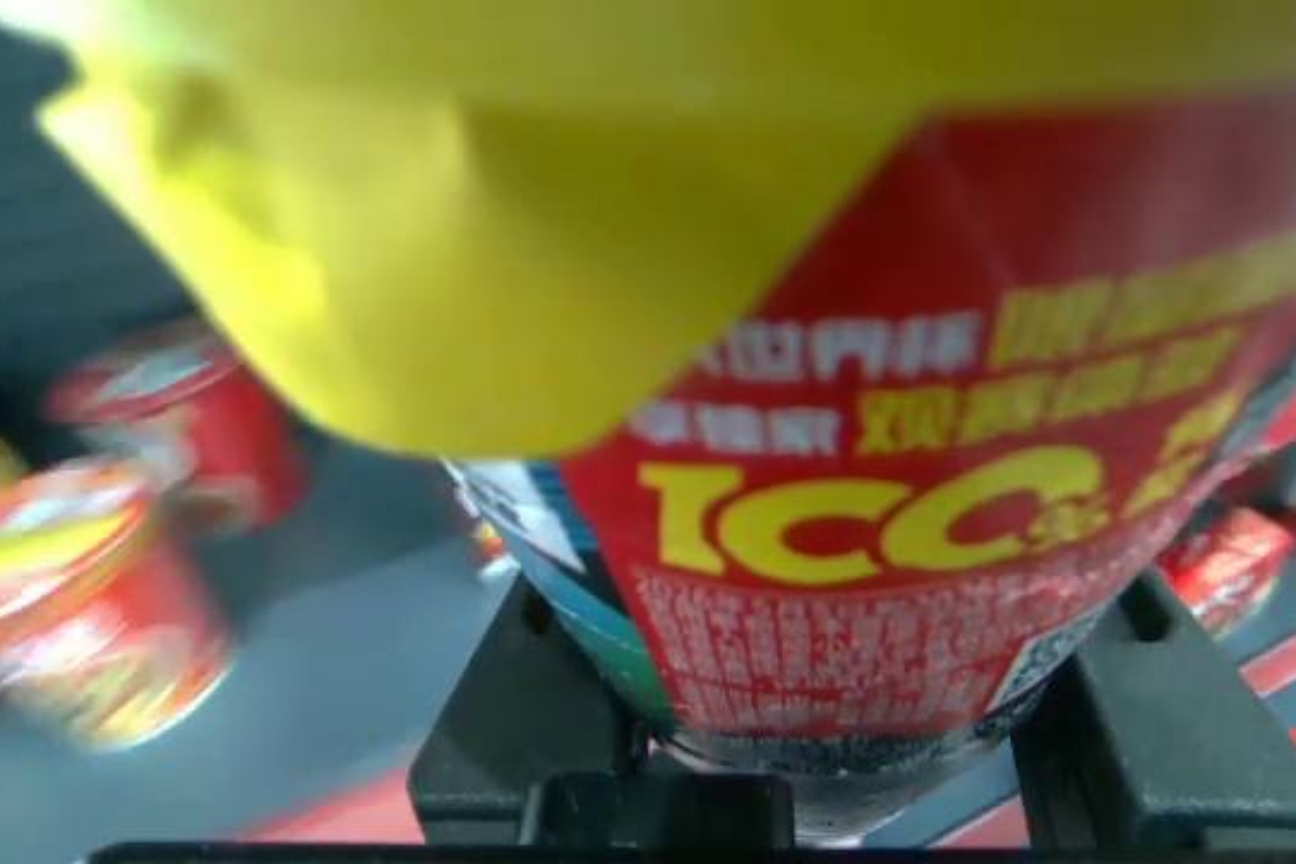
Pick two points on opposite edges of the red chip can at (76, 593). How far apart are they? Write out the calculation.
True size ≈ 12.9 cm
Endpoints: (21, 480), (147, 737)
Size in the image = sqrt((147 - 21)^2 + (737 - 480)^2) = 286 px
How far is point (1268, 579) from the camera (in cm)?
81.2
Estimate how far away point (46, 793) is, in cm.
34.2
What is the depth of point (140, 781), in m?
0.343
